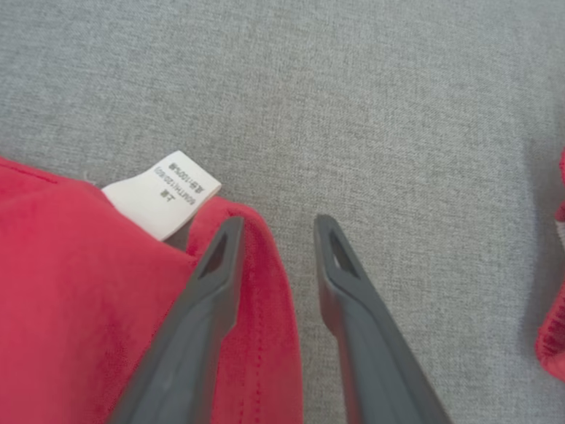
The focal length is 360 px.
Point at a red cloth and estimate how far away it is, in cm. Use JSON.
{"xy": [4, 289], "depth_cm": 11.2}
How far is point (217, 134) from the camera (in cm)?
13.5
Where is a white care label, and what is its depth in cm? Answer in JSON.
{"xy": [160, 198], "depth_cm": 12.2}
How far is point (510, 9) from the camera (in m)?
0.191
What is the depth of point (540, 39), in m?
0.188
